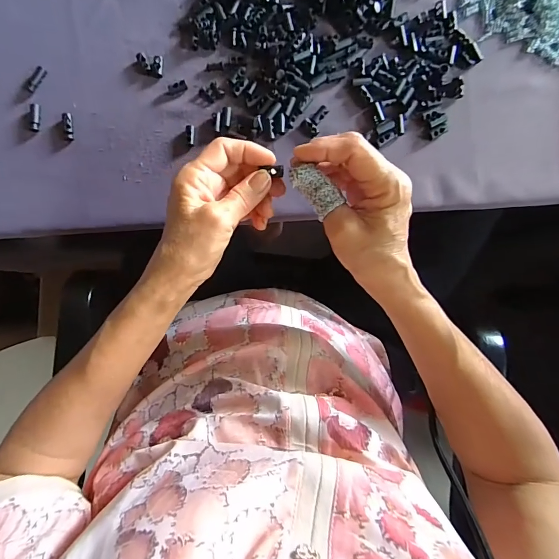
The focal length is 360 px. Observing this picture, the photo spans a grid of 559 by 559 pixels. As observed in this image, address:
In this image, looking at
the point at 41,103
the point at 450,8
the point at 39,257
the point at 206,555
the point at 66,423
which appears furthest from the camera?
the point at 39,257

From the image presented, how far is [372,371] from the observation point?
0.378 metres

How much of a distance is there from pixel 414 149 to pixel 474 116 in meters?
0.063

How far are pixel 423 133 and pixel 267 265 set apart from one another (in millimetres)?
262

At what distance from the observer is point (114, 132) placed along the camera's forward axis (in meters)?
0.324

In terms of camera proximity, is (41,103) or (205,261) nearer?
(205,261)

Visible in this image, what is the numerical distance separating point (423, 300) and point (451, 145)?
0.557 feet

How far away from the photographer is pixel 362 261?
0.258 m

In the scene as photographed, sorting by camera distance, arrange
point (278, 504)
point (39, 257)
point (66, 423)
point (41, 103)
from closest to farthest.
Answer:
1. point (278, 504)
2. point (66, 423)
3. point (41, 103)
4. point (39, 257)

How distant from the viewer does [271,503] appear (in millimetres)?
218

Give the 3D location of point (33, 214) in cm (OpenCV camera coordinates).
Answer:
(-23.6, -6.3, 32.5)

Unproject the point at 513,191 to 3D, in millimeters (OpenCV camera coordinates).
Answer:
(218, -84, 359)

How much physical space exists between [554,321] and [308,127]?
0.576m

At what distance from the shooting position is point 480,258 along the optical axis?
77.2 cm

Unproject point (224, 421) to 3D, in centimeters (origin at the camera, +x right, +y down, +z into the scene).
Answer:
(-4.3, 10.6, 27.3)

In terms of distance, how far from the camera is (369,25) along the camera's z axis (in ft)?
1.124

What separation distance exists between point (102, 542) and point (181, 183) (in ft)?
0.716

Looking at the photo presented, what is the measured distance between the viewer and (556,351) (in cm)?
66.4

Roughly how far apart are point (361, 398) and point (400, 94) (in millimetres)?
279

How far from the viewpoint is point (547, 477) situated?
30.7cm

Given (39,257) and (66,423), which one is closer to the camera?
(66,423)

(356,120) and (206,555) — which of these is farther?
(356,120)

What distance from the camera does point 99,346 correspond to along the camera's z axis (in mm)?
262
